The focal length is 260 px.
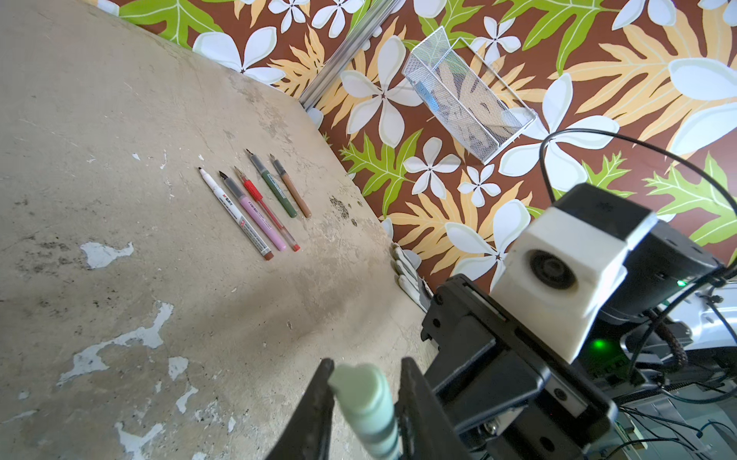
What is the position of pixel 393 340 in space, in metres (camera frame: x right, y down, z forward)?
(0.045, 0.178, 0.431)

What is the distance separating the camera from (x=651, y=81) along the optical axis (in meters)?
0.502

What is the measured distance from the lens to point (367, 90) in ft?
2.388

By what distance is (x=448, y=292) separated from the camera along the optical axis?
170 millimetres

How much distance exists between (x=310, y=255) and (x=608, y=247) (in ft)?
1.110

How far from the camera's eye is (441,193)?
2.244 ft

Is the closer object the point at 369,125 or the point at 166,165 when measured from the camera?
the point at 166,165

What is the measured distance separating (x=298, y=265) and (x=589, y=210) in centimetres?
31.3

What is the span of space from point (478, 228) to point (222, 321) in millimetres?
603

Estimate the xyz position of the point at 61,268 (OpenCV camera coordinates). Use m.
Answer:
(-0.205, 0.026, 0.173)

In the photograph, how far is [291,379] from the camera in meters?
0.255

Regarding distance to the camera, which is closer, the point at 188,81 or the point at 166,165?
the point at 166,165

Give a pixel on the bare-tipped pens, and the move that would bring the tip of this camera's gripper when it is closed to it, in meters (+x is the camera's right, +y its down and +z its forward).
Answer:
[261, 223], offset (-0.134, -0.055, 0.235)

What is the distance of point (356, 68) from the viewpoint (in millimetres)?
732

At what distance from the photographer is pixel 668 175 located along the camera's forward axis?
0.512 meters

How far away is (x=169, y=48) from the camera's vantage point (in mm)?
401

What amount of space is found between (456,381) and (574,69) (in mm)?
687

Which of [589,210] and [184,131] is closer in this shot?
[589,210]
